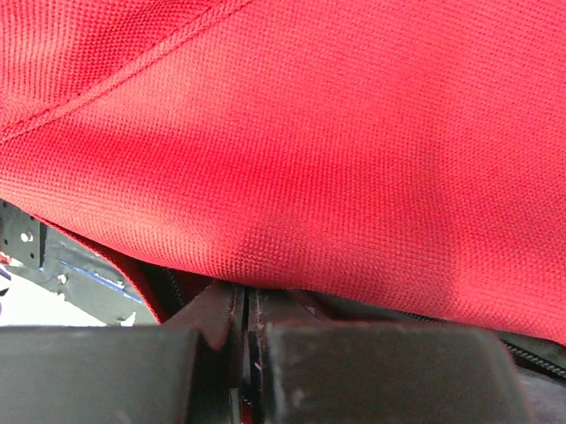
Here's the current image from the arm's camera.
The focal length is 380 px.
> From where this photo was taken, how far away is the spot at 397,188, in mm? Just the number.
120
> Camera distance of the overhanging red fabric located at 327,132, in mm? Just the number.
125
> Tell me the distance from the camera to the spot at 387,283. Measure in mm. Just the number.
113
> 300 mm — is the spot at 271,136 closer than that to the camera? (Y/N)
Y
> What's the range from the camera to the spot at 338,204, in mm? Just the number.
115
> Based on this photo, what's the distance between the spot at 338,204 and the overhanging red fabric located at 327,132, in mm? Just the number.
25
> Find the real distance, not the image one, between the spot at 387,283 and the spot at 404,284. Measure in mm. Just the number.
5
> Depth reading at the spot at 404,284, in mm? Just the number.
113
